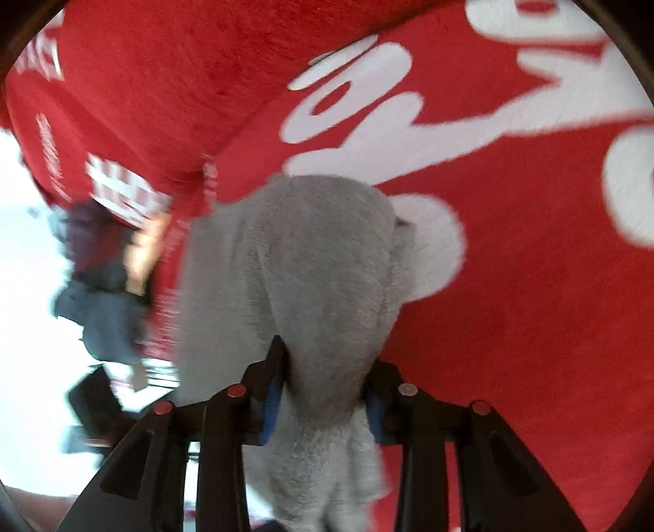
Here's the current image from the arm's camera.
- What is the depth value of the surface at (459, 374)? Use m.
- 0.102 m
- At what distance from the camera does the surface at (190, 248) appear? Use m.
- 0.236 m
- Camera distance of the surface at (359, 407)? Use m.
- 0.095 m
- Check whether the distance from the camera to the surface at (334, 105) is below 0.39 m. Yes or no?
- yes
